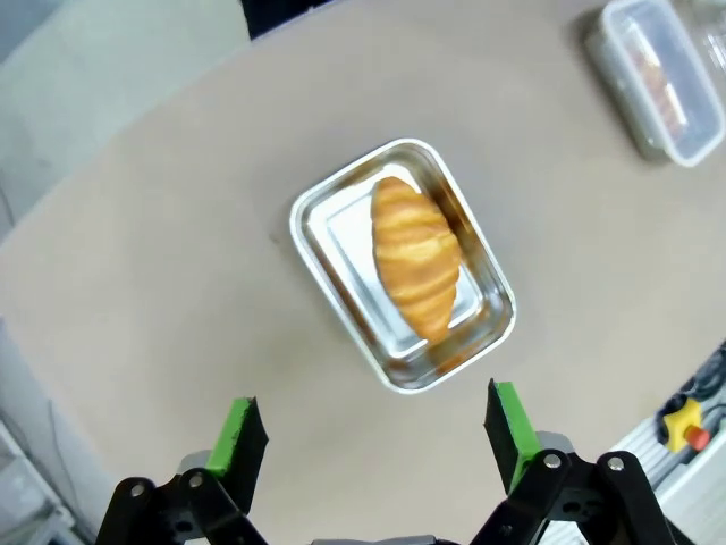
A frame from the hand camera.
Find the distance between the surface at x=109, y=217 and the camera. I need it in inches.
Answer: The surface at x=109, y=217 sits about 13.1 inches away.
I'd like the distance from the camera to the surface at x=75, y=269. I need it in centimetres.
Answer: Looks like 33.6 centimetres.
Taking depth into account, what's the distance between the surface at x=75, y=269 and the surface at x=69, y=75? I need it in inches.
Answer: About 51.3 inches apart.
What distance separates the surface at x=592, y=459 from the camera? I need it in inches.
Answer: Roughly 17.0 inches.
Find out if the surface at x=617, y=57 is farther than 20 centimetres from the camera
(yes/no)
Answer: Yes
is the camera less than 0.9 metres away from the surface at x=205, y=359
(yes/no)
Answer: Yes
